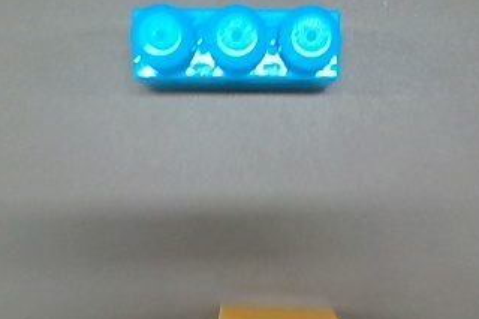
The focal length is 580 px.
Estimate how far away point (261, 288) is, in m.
0.319
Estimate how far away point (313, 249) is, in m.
0.318
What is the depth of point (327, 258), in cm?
31.9
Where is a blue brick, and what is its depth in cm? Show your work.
Pixel: (237, 45)
Endpoints: (133, 47), (340, 47)
Span in pixels = 340 − 133 = 207 px
Actual span ≈ 8.9 cm
Depth = focal length × actual span ÷ span in pixels = 580 × 8.9 ÷ 207 = 24.9 cm
